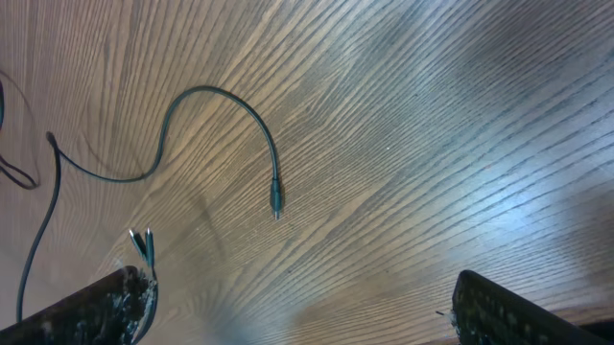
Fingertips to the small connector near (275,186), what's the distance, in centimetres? 22.7 centimetres
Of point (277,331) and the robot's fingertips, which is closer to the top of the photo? the robot's fingertips
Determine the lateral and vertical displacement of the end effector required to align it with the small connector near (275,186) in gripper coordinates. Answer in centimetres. left by 3.0 centimetres; down by 7.5 centimetres
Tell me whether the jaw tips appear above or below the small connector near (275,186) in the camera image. below
